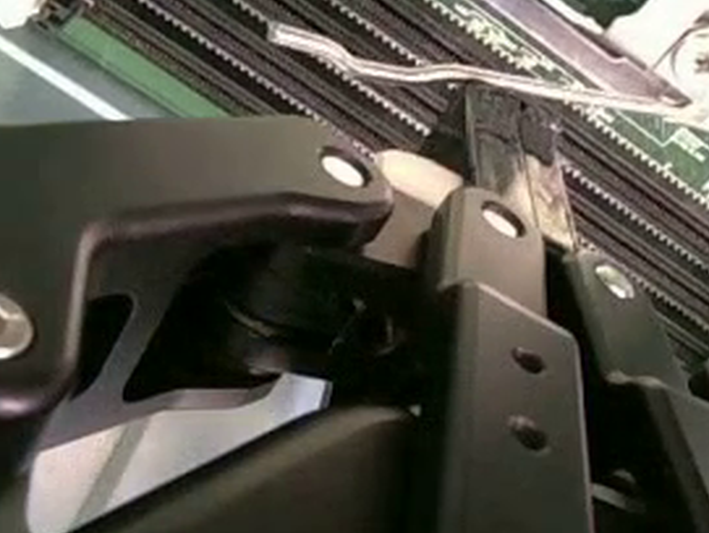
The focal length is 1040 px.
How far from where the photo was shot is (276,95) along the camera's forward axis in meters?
0.188

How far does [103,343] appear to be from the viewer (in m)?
0.102

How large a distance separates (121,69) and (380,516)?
130mm

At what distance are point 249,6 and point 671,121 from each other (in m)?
0.073

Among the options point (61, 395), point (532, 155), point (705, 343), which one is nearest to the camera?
point (61, 395)

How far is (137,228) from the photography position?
9.5cm

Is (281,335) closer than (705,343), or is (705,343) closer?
(281,335)

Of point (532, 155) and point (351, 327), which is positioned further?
point (532, 155)

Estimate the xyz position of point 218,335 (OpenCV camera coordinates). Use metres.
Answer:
(-0.015, 0.008, 0.119)

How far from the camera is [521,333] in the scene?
0.336 feet

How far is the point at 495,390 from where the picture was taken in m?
0.092

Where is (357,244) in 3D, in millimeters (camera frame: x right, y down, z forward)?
(0, -2, 119)

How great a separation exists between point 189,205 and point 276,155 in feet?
0.058

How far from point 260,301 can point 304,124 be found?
2.2 centimetres

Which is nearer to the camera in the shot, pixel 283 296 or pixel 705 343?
pixel 283 296

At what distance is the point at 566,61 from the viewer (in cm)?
17.4

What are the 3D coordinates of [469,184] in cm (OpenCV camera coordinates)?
(1.6, -1.1, 14.0)

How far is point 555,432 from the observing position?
9.0 cm

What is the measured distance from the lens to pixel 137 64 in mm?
190

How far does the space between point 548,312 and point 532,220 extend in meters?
0.014

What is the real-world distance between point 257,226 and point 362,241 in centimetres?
1.6

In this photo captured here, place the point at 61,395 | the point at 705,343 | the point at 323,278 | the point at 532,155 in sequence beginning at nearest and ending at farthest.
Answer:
the point at 61,395
the point at 323,278
the point at 532,155
the point at 705,343

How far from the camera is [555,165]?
0.156 metres
